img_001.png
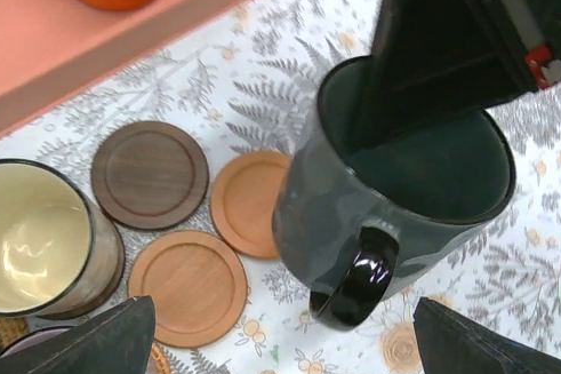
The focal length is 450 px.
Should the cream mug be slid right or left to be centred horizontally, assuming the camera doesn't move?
right
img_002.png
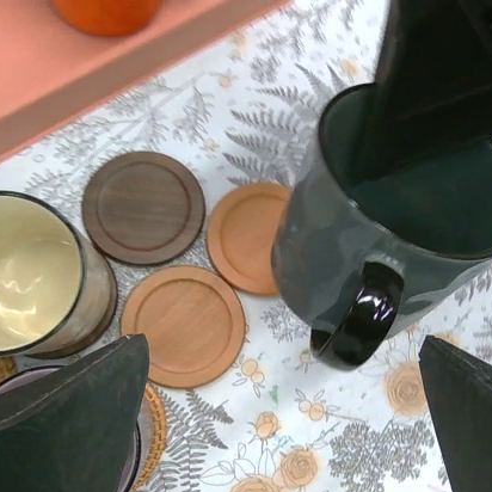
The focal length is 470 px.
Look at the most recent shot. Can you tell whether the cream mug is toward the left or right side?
left
